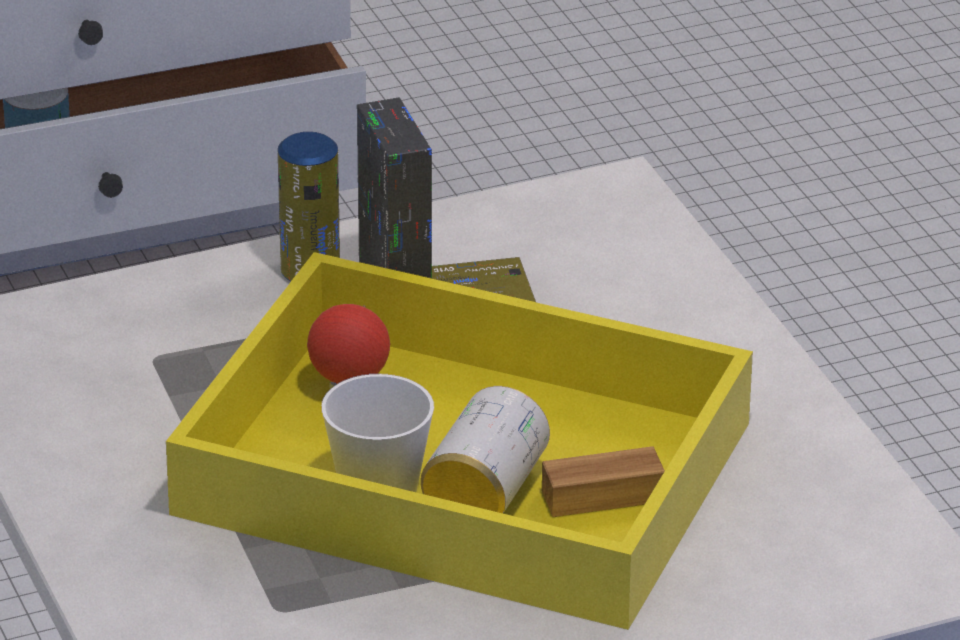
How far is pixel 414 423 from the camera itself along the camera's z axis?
3328 mm

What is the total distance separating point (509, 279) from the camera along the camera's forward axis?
3.547m

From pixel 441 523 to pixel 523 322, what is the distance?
0.291 metres

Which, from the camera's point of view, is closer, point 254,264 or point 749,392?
point 749,392

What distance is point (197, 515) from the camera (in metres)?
3.297

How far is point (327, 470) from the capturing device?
11.009ft

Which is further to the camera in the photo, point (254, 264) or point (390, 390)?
point (254, 264)

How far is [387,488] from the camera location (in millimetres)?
3215

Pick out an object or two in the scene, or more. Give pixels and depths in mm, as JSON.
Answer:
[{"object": "box", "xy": [393, 189], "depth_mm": 3436}, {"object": "block", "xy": [600, 481], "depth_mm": 3293}]

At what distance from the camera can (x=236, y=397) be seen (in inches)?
132.36

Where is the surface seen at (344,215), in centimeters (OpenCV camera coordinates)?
(-16.4, -12.7, 490.3)

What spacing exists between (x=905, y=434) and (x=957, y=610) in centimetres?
133.2

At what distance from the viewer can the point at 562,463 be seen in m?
3.311

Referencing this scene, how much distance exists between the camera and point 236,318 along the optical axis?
354.5cm

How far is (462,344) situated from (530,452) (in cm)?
20.2

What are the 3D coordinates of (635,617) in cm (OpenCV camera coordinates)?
(12.3, 23.6, 320.0)

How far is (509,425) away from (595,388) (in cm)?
17.3
